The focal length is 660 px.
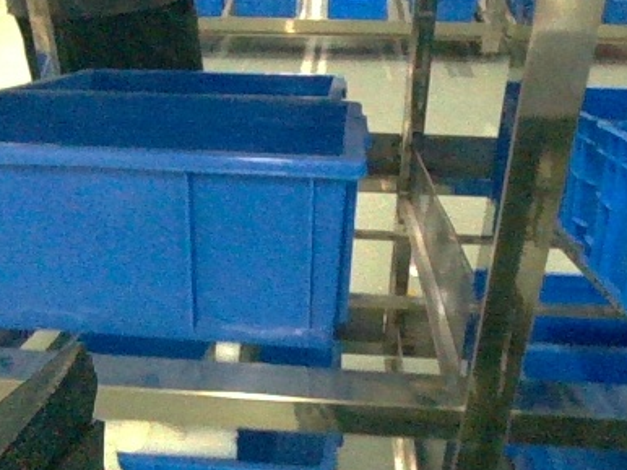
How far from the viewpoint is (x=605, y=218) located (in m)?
0.712

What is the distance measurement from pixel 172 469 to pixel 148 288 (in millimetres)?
323

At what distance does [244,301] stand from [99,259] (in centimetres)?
12.4

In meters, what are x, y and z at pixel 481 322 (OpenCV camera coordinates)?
(0.118, 0.061, 0.462)

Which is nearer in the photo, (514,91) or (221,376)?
(514,91)

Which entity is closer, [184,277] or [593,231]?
[184,277]

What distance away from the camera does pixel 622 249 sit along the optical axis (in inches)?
25.89

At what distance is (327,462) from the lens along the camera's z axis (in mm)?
799

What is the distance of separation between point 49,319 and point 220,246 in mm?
171

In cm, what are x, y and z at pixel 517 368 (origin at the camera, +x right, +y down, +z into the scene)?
(14.9, 9.7, 48.2)

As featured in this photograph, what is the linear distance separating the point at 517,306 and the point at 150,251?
0.288m

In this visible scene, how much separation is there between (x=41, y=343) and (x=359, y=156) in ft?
1.065

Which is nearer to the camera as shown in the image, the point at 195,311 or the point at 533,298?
the point at 533,298

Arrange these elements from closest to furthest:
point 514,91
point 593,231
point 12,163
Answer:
1. point 514,91
2. point 12,163
3. point 593,231

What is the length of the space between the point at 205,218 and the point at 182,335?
0.369 ft

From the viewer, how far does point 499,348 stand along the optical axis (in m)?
0.473

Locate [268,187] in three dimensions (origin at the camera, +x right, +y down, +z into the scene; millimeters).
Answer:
(-34, -37, 509)

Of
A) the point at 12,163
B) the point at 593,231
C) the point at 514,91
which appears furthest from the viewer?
the point at 593,231

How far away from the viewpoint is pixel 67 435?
0.294ft

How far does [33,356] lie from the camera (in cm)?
57.0

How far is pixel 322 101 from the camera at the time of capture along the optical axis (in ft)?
2.683

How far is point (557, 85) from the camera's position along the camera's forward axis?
0.374 meters

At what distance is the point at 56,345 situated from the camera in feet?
1.910
